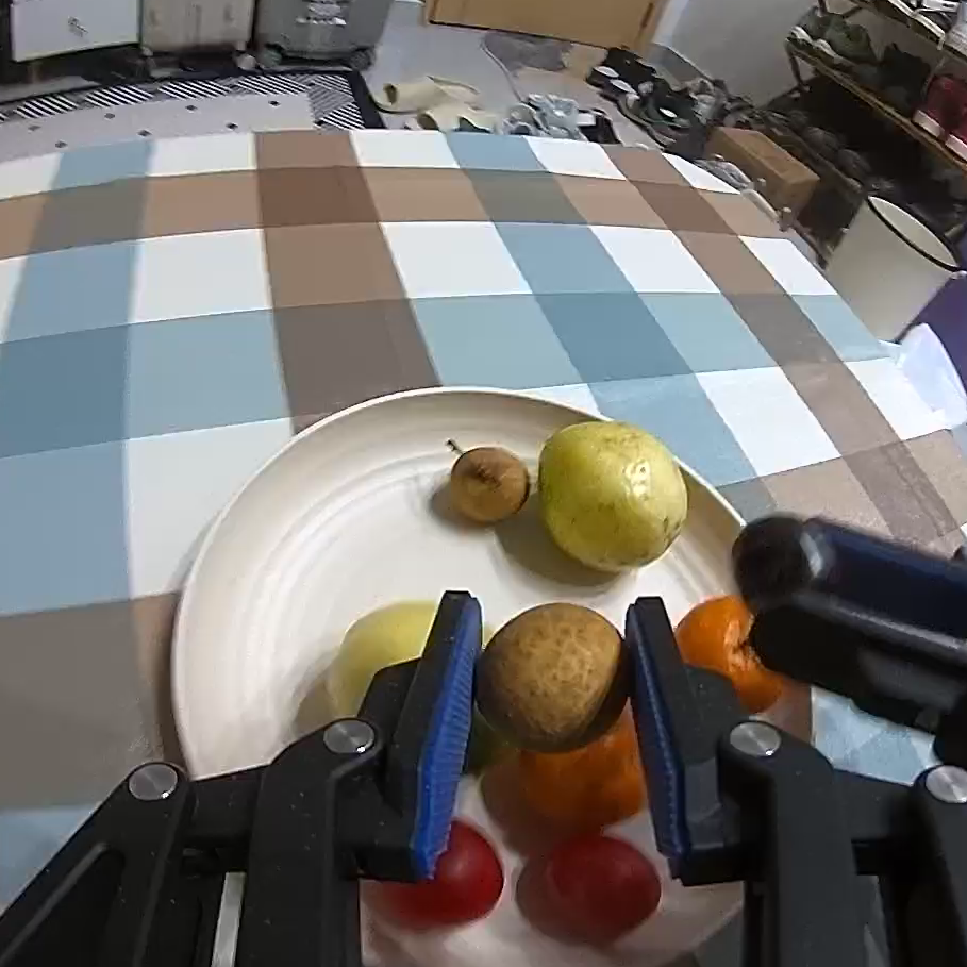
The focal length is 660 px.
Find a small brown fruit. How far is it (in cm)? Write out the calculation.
Position in the image: (488, 486)
Endpoints: (449, 486), (530, 486)
Size in pixels = 530 - 449 = 81 px
Actual size ≈ 2.7 cm
Distance from the camera = focal length · actual size / size in pixels = 660 · 2.7 / 81 = 22.0 cm
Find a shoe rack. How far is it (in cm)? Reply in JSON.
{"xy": [940, 56], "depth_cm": 115.9}
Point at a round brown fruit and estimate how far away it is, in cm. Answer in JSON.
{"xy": [550, 678], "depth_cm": 10.6}
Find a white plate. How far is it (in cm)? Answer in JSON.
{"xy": [231, 587], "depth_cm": 17.0}
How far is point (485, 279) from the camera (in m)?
0.326
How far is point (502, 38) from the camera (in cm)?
197.6
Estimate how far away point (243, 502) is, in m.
0.178
